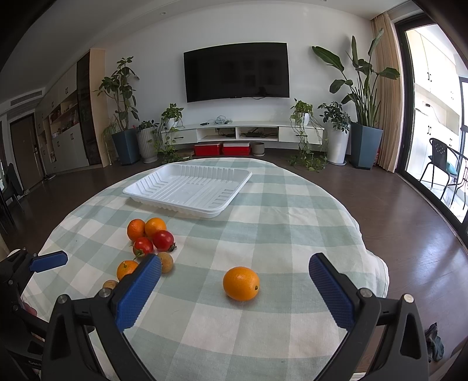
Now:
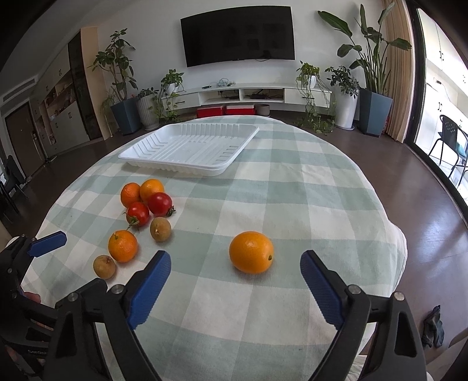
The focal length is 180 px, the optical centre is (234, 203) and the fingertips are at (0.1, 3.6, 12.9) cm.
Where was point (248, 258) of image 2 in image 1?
[238, 287]
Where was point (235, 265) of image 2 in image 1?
[227, 294]
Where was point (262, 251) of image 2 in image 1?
[249, 282]
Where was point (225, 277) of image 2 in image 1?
[218, 303]
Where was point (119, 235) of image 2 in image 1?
[127, 264]
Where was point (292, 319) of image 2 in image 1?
[275, 337]
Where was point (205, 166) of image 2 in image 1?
[202, 210]
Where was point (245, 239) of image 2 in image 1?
[236, 273]
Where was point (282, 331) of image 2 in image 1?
[267, 347]
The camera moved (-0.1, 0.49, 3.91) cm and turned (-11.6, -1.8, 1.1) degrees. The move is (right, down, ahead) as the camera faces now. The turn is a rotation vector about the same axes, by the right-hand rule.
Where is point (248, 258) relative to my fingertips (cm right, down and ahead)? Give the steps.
Match in image 1: (238, 287)
Lens distortion: too large to triangulate
Depth by eye ≈ 14.4 cm
Right of the camera = (x - centre x) · depth / focal length = (248 - 234) · 14.4 / 180 = 1.1 cm
Down from the camera = (y - centre y) · depth / focal length = (258 - 203) · 14.4 / 180 = 4.4 cm
Offset = (right, down, depth) - fingertips = (1.1, 4.4, 14.4) - (0.1, 3.6, 12.9) = (1.0, 0.8, 1.5) cm
Between the fingers? maybe
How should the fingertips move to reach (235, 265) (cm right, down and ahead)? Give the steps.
Match in image 1: (227, 294)
Lens distortion: too large to triangulate
Depth by eye ≈ 15.3 cm
Right of the camera ≈ 0.1 cm
Down from the camera ≈ 5.5 cm
Offset = (right, down, depth) - fingertips = (0.1, 5.5, 15.3) - (0.1, 3.6, 12.9) = (0.0, 1.9, 2.4) cm
Between the fingers? no
